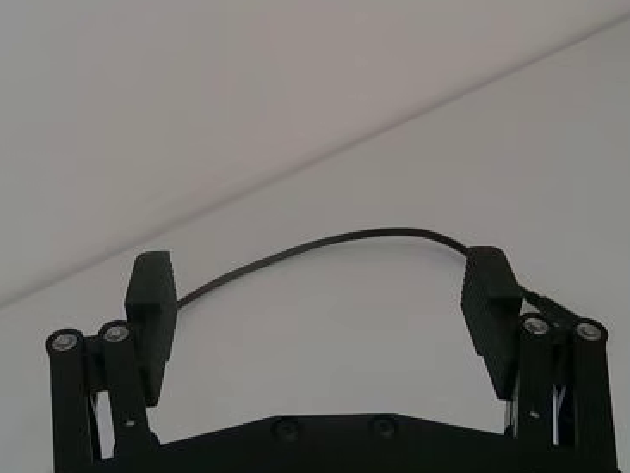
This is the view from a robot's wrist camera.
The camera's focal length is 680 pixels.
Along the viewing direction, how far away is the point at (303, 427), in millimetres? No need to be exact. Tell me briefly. From the lens, the point at (303, 427) is about 118 millimeters away.
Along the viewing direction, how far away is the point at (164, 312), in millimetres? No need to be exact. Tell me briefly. From the lens, the point at (164, 312) is about 161 millimeters away.
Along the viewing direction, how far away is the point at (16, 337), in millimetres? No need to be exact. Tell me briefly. From the lens, the point at (16, 337) is about 412 millimeters away.
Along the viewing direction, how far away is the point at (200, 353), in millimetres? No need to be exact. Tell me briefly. From the lens, the point at (200, 353) is about 381 millimeters away.
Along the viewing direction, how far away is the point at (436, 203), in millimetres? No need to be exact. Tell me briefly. From the lens, the point at (436, 203) is about 467 millimeters away.
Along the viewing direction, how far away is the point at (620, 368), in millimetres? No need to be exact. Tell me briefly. From the lens, the point at (620, 368) is about 327 millimeters away.
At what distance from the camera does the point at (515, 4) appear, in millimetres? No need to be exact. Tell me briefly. Along the camera's viewing axis, the point at (515, 4) is 593 millimeters out.
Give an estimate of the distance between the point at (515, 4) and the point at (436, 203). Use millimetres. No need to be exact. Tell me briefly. Measured in 3D, the distance from the point at (515, 4) to the point at (436, 203) is 241 millimeters.
